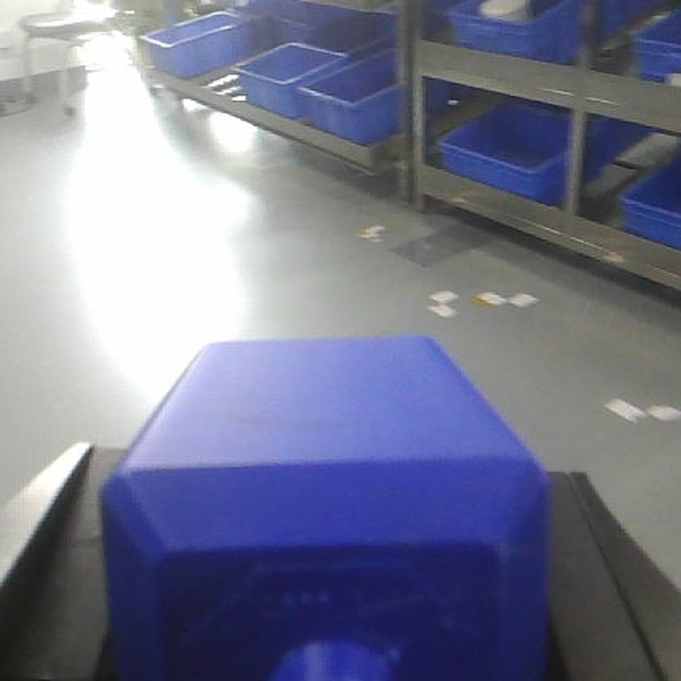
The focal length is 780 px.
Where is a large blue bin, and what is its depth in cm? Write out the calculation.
Location: (326, 511)
Edges: (106, 549), (546, 549)
Size in pixels = 546 - 106 = 440 px
Actual size ≈ 4.2 cm
Distance from the camera = focal length · actual size / size in pixels = 780 · 4.2 / 440 = 7.4 cm
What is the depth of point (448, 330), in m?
2.095
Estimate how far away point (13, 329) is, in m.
2.284
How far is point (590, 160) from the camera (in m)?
2.230
